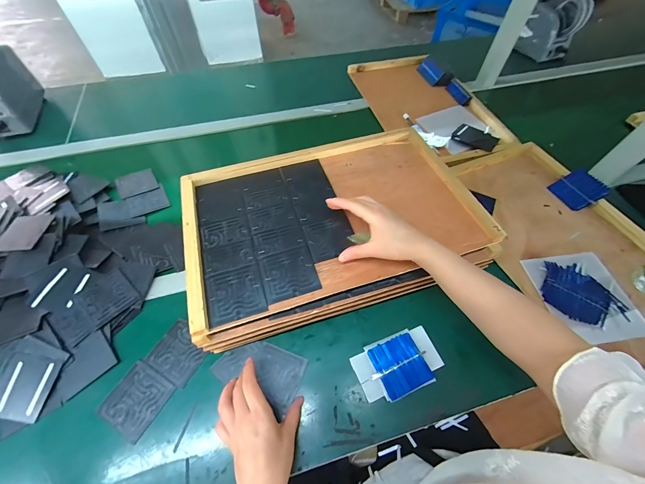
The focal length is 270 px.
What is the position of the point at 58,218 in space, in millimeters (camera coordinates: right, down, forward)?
(-502, -46, 522)

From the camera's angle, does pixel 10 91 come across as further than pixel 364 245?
Yes

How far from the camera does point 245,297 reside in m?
0.386

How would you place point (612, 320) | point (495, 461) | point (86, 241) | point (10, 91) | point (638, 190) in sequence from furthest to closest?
point (10, 91) → point (638, 190) → point (86, 241) → point (612, 320) → point (495, 461)

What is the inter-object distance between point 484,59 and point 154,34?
2041 millimetres

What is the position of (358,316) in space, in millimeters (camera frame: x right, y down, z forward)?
(61, 125, 460)

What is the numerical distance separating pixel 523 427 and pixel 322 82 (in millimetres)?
1868

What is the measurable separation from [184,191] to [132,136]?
0.407m

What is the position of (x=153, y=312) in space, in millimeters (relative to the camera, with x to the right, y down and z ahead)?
(-287, 119, 467)

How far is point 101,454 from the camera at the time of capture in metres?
0.369

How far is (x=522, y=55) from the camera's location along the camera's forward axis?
37.54 inches

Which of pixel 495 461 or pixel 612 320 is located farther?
pixel 612 320

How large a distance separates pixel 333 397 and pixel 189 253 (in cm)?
30.2

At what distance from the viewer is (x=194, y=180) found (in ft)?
1.641

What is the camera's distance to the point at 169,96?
1931 mm

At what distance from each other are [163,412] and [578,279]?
2.324ft

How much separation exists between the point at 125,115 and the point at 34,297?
2077 mm

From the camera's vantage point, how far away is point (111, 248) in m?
0.521

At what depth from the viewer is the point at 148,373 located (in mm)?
415

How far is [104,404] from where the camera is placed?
1.297 ft

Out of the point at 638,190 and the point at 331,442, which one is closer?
the point at 331,442

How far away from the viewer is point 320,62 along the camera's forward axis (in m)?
1.677

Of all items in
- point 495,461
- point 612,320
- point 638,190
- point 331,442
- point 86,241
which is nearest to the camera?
point 495,461
